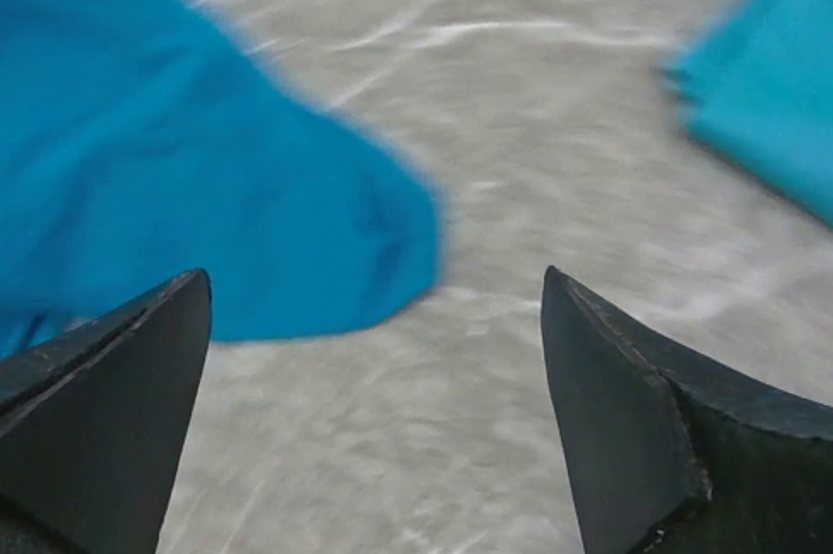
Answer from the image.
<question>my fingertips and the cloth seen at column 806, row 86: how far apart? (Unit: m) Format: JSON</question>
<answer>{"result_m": 0.362}</answer>
